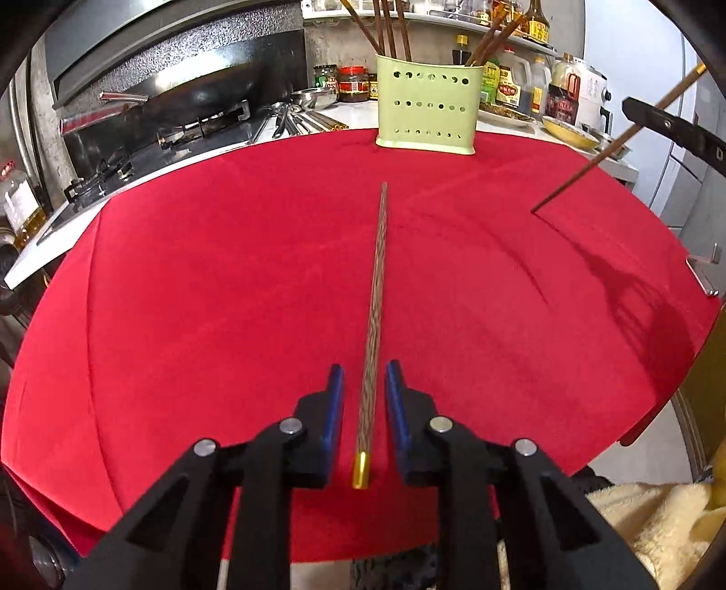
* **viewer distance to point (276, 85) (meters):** 0.605
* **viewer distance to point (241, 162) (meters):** 0.335
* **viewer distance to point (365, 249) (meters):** 0.197
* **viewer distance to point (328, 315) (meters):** 0.161
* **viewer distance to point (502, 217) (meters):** 0.225
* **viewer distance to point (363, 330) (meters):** 0.154
